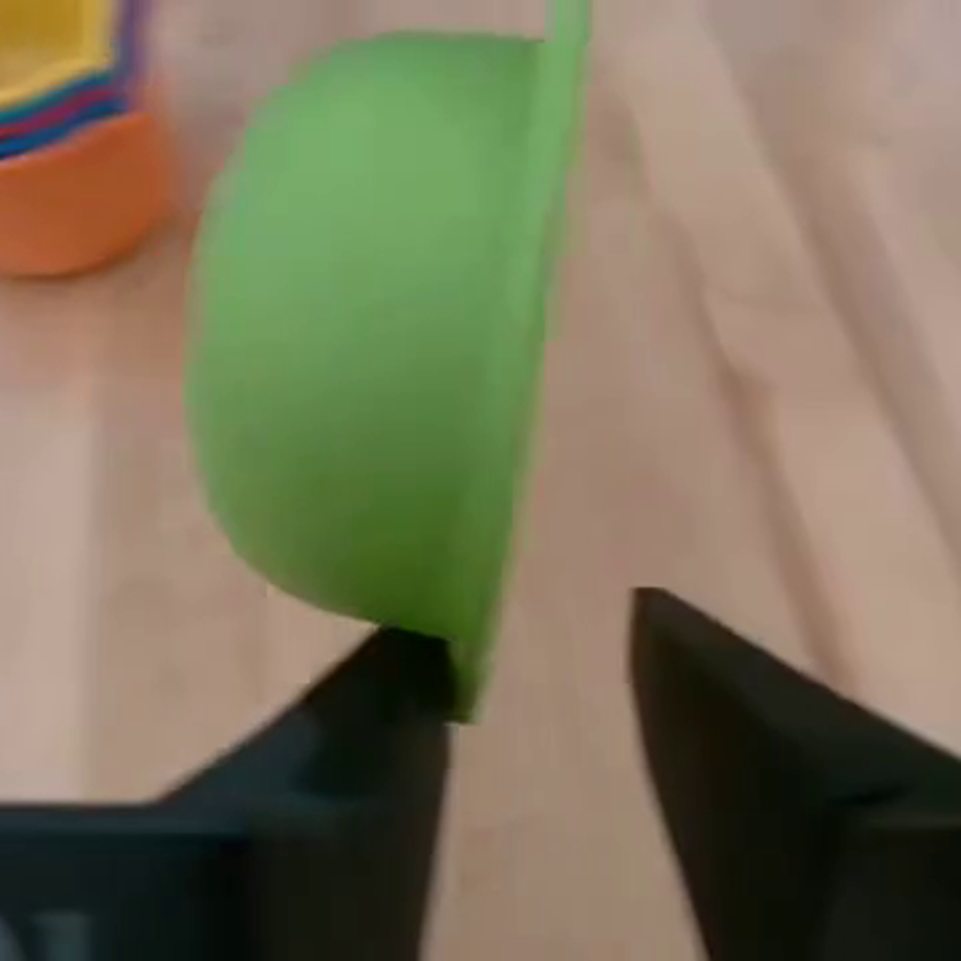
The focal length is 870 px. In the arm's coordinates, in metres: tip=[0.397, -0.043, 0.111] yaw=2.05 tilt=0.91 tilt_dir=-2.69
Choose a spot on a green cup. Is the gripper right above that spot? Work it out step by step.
Green cup: at (380, 236)
Where the gripper would land: (496, 819)
Gap right in the image ≈ -0.020 m
Gap up in the image ≈ 0.020 m
Image right, in the arm's axes = (cos(yaw), sin(yaw)) = (cos(2.05), sin(2.05)) = (-0.461, 0.887)
Image up, in the arm's axes = (-sin(yaw), cos(yaw)) = (-0.887, -0.461)
Move = gap right × image right + gap up × image up = -0.020 × (-0.461, 0.887) + 0.020 × (-0.887, -0.461) = (-0.009, -0.027) m
New position = tip + move = (0.397, -0.043) + (-0.009, -0.027) = (0.388, -0.070) m
Length of the move = √((-0.009)² + (-0.027)²) = 0.028 m
Lined up (within 0.02 m)? 0.028 ≥ 0.02, so no
